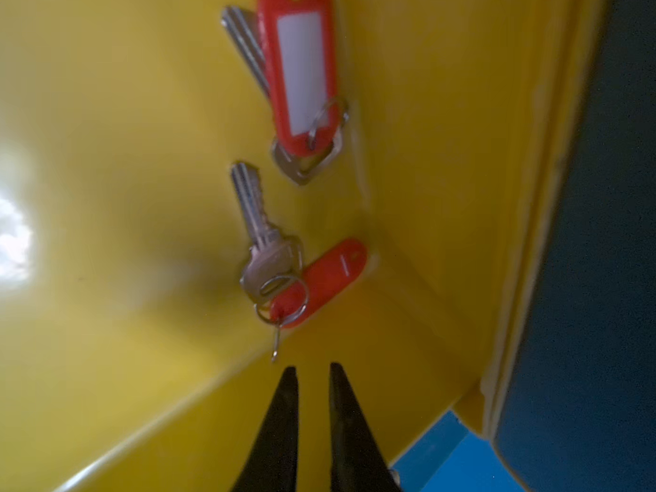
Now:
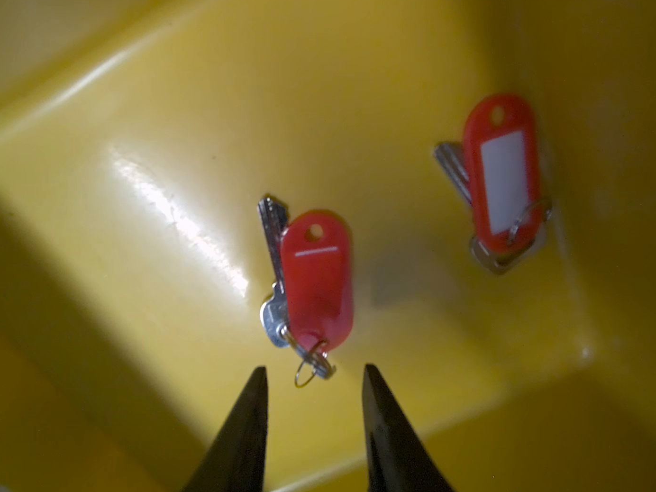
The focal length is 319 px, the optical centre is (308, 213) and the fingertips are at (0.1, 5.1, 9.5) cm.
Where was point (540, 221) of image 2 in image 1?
[337, 123]
